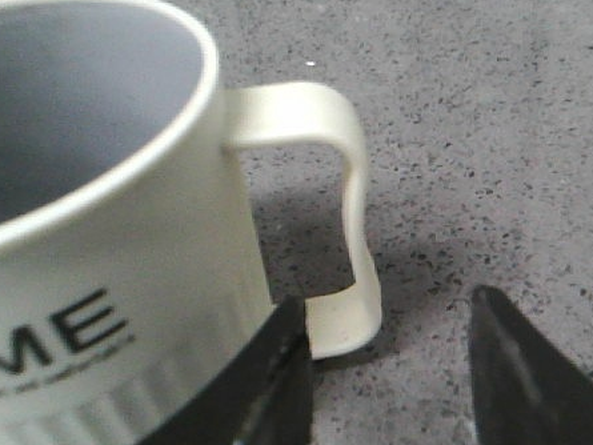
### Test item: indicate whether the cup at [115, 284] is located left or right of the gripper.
Left, as far as I can tell.

